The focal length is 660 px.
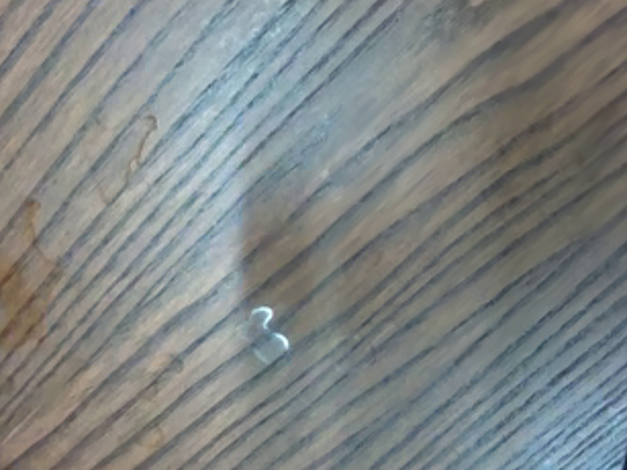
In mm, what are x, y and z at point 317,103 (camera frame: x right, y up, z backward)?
(1, 36, -178)

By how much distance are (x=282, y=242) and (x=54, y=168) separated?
0.070 meters

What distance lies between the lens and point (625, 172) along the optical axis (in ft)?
0.561

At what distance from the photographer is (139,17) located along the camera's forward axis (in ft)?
0.589

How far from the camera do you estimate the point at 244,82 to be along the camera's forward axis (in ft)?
0.588

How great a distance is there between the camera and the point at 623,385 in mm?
182

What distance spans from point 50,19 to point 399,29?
3.85 inches

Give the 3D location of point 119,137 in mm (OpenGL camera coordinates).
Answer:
(-55, 28, -187)

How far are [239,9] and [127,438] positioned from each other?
131 millimetres

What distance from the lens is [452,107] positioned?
17.3 cm

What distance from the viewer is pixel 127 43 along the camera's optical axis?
0.595 ft

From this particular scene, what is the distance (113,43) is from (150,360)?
0.303 ft

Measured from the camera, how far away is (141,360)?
0.199m

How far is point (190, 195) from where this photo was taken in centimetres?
18.7

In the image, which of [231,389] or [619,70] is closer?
[619,70]

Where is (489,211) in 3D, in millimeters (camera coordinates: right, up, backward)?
(47, 6, -177)

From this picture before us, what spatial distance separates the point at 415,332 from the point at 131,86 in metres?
0.105

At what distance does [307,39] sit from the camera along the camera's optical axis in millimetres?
175

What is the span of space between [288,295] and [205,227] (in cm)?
3.0
